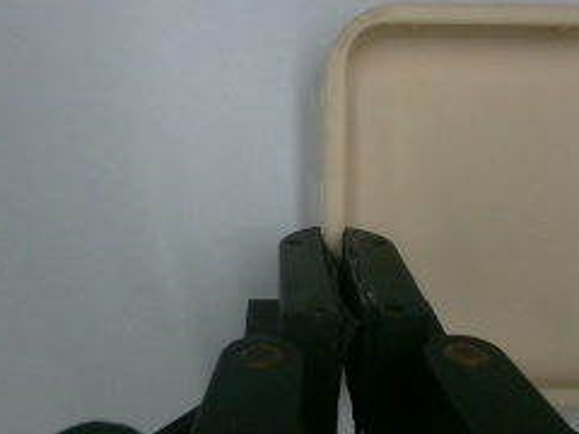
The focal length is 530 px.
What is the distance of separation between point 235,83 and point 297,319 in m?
0.062

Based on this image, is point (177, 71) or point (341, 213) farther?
point (177, 71)

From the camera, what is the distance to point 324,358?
71mm

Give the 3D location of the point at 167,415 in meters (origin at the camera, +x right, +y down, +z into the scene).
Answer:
(-0.026, 0.043, 0.110)

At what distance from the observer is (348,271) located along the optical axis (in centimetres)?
8.6

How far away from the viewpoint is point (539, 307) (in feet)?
0.311

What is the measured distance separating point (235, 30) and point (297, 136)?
0.027 meters

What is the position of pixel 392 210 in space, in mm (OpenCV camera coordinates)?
(18, -1, 94)

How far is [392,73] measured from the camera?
0.310 ft

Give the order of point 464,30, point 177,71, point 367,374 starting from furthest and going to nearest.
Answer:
point 177,71 > point 464,30 > point 367,374

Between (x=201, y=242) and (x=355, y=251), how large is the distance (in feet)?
0.128

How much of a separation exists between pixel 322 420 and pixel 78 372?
64 mm

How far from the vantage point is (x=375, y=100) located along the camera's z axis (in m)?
0.095

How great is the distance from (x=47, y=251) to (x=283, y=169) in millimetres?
54

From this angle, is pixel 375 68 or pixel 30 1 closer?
pixel 375 68

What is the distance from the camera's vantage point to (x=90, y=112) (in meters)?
0.114

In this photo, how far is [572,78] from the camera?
0.096 m

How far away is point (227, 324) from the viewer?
0.111 metres

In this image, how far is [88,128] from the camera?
0.114m

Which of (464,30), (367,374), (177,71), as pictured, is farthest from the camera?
(177,71)

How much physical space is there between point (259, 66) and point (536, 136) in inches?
2.27

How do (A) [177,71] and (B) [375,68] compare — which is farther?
(A) [177,71]

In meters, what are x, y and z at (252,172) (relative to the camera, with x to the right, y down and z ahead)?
(-0.008, -0.009, 0.113)
